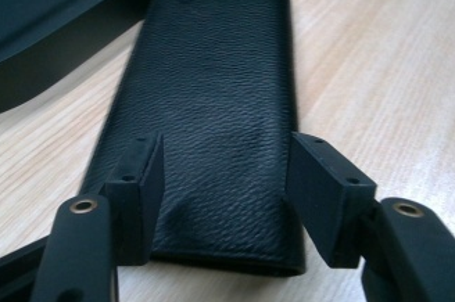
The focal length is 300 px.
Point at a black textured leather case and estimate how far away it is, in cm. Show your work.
Location: (205, 90)
Edges: (100, 136), (294, 126)
Span in the image = √((294 - 100)² + (136 - 126)²) = 194 px
Actual span ≈ 9.2 cm
Distance from the camera = focal length · actual span / span in the image = 300 · 9.2 / 194 = 14.2 cm
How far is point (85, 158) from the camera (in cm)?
15.7
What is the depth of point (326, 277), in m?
0.115
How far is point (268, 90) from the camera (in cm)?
15.0
